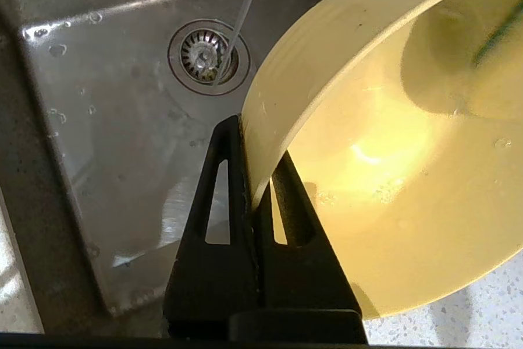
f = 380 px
(1) Which sits closer to the camera, the drain strainer at (197,48) or the yellow bowl at (440,184), in this frame?
Solution: The yellow bowl is in front.
(2) the drain strainer at (197,48) how wide
(in cm) A rough figure will do.
Solution: Just about 12 cm.
